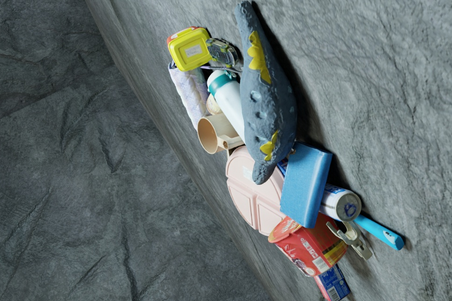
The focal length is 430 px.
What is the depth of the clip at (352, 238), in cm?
77.8
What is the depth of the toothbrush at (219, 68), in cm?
87.2
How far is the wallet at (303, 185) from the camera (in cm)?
74.4
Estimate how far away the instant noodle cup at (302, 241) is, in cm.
86.1
